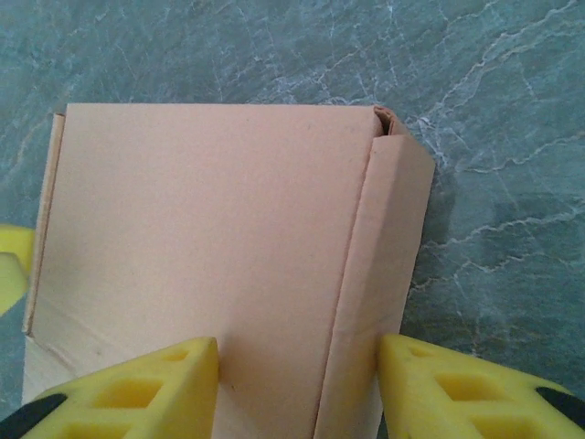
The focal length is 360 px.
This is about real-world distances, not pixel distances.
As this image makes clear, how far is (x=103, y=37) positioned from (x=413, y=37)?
192 millimetres

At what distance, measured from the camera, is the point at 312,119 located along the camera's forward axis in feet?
0.283

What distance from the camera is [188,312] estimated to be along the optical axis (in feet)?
0.335

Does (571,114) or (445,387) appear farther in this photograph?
(571,114)

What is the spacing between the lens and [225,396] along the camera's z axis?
0.092 m

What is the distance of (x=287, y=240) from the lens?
0.086 metres

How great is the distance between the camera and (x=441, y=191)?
10.8cm

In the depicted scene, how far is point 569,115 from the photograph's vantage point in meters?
0.092

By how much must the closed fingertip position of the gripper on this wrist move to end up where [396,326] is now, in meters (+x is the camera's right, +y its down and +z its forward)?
(0.028, -0.004, 0.009)

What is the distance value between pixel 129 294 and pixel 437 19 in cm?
13.3

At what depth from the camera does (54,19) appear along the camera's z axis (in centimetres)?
25.2

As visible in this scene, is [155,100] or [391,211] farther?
[155,100]

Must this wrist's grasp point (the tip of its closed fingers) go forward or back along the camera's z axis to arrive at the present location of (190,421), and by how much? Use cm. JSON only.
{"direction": "back", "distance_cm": 2.3}

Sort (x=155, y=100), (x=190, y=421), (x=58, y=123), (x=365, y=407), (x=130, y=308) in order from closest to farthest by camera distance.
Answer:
(x=190, y=421) < (x=365, y=407) < (x=130, y=308) < (x=58, y=123) < (x=155, y=100)

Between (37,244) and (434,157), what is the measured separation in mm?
164

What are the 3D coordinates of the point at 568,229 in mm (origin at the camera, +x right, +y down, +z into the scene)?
(70, 3, 91)

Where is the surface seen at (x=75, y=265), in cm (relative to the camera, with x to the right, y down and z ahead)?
(-8.6, 1.9, 13.7)

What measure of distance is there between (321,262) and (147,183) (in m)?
0.069

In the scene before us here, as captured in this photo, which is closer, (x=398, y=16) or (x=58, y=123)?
(x=398, y=16)

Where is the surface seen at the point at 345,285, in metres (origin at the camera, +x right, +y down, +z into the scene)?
(0.011, 0.015, 0.078)

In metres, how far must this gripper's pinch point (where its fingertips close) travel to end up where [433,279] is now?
0.046

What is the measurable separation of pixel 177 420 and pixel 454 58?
0.119 m

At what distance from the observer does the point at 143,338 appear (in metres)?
0.112

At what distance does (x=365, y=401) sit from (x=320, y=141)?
67 mm

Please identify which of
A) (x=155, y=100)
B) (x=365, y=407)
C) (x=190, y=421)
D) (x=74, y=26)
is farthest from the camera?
(x=74, y=26)

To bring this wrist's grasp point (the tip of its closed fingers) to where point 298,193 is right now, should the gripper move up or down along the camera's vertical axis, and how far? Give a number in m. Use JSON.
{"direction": "up", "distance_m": 0.041}

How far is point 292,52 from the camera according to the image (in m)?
0.140
